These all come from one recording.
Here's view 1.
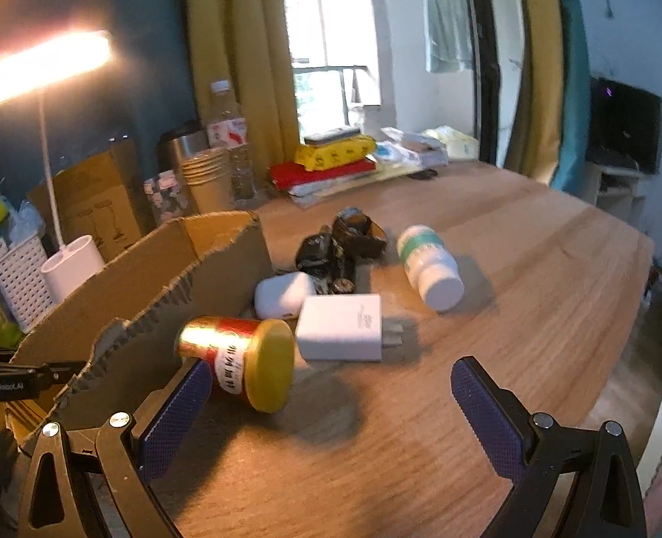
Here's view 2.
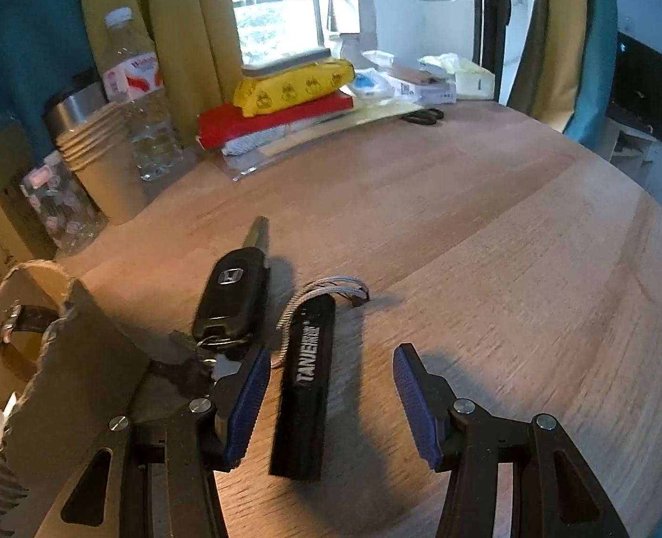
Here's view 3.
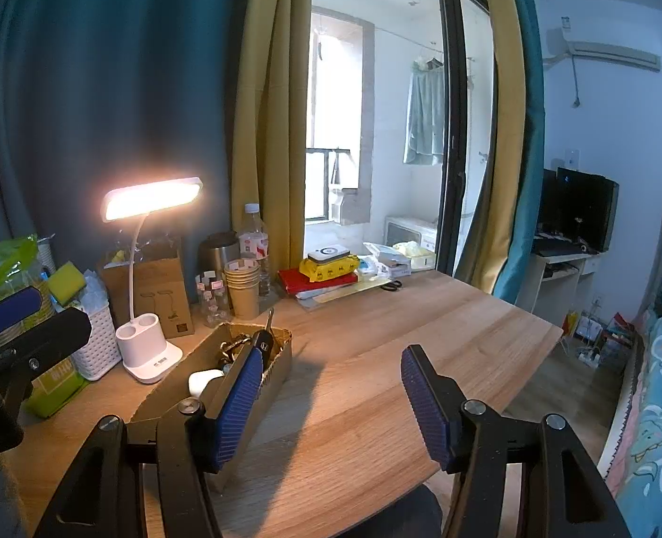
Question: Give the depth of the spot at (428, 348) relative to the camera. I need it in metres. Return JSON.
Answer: {"result_m": 0.503}

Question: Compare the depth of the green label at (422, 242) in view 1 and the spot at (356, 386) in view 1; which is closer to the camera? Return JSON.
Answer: {"result": "spot at (356, 386) in view 1"}

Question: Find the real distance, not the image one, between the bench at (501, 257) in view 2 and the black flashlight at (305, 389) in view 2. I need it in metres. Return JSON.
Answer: {"result_m": 0.142}

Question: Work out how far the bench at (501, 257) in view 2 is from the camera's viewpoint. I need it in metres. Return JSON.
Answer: {"result_m": 0.163}

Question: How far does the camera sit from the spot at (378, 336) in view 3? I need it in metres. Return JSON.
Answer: {"result_m": 0.545}

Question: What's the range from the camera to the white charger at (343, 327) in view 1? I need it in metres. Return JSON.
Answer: {"result_m": 0.189}

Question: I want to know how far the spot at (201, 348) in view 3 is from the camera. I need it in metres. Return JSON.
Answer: {"result_m": 0.401}

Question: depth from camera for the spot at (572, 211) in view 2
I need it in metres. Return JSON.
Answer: {"result_m": 0.185}

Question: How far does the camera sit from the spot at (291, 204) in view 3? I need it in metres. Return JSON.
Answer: {"result_m": 0.696}

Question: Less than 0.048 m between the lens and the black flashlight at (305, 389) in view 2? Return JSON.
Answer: {"result": false}

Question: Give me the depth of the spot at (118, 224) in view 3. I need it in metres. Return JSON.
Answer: {"result_m": 0.488}

